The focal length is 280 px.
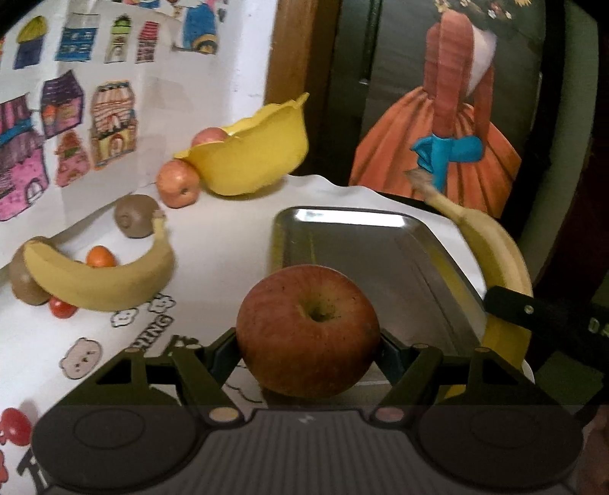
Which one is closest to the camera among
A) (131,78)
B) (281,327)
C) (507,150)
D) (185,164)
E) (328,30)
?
(281,327)

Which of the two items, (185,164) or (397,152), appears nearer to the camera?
(185,164)

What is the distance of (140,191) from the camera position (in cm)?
33.9

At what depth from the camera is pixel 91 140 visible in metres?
0.222

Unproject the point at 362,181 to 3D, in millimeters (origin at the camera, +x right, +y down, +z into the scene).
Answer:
(166, -244, 794)

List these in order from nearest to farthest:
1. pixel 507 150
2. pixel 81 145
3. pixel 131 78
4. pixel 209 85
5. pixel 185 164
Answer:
pixel 81 145 → pixel 131 78 → pixel 185 164 → pixel 209 85 → pixel 507 150

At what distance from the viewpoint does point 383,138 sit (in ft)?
2.357

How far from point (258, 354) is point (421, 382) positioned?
6.6 cm

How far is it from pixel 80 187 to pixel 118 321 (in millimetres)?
167

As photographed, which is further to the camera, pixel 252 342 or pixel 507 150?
pixel 507 150

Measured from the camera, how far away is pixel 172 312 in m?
0.209

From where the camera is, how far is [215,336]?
7.76 inches

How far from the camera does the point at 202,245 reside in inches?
11.64

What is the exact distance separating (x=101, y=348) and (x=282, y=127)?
0.315 metres

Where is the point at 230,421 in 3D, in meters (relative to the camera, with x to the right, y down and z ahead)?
(-0.018, 0.037, 0.057)

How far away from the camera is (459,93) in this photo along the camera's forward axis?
0.625 m

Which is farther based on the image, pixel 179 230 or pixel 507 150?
pixel 507 150

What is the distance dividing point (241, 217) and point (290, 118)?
5.79 inches

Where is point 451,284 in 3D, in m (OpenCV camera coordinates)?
(0.156, 0.022, 0.274)

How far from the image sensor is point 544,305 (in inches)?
4.52

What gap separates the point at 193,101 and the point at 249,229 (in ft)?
0.853

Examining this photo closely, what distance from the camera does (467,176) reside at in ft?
2.534

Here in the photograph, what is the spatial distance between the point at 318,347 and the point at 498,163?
3.173 ft
